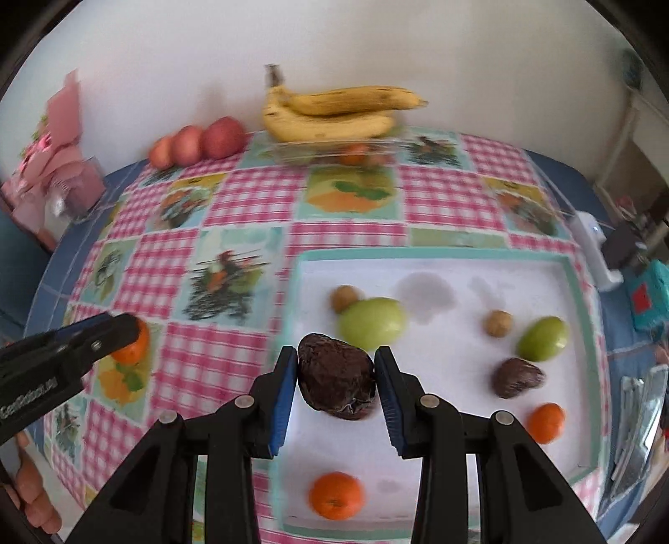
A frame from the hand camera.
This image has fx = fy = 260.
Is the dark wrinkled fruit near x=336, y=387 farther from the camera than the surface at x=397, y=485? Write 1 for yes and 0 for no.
0
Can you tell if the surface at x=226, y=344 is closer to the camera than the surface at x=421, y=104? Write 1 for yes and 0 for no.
1
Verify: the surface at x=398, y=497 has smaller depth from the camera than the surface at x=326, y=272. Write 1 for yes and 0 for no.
1
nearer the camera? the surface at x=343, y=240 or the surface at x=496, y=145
the surface at x=343, y=240
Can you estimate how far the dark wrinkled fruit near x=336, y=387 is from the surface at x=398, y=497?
about 5.5 inches
